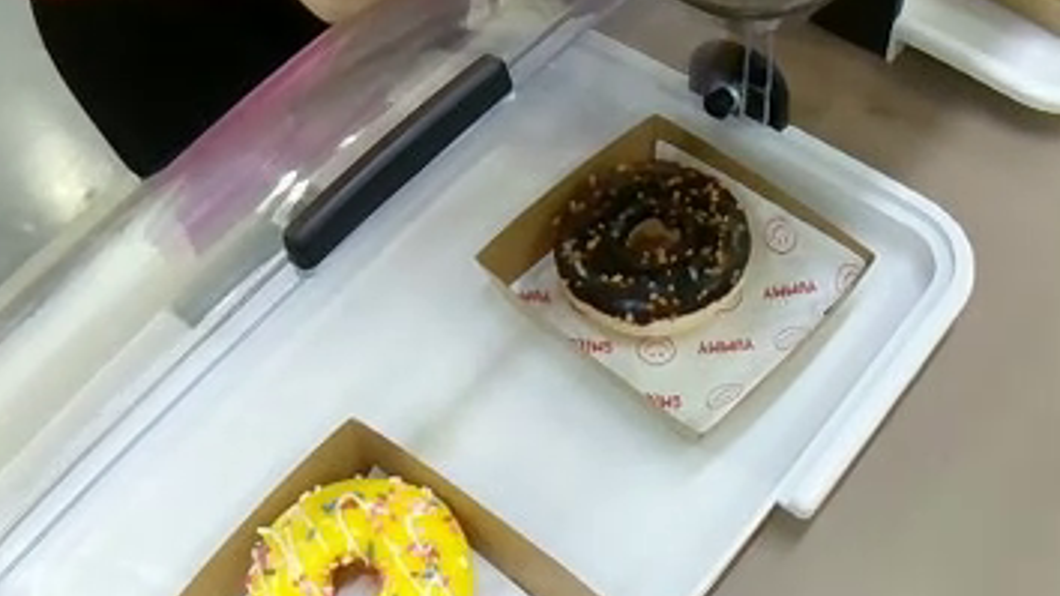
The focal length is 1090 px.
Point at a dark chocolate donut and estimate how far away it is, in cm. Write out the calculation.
Position in the image: (651, 235)
Endpoints: (558, 271), (744, 215)
Apparent size = √((744 − 558)² + (271 − 215)²) = 194 px
Actual size ≈ 9.3 cm
Distance from the camera = focal length × actual size / apparent size = 1090 × 9.3 / 194 = 52.3 cm
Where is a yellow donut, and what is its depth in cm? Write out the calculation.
Position in the image: (390, 531)
Endpoints: (253, 590), (471, 590)
Apparent size = 471 − 253 = 218 px
Actual size ≈ 9.0 cm
Distance from the camera = focal length × actual size / apparent size = 1090 × 9.0 / 218 = 45.0 cm
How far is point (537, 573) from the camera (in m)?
0.44
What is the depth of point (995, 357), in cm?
50.0
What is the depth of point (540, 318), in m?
0.50
